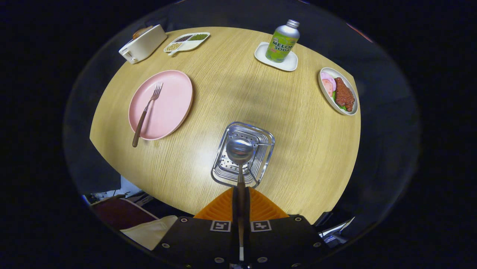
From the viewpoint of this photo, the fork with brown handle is 24 centimeters away.
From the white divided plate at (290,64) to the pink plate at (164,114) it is 37 centimeters.
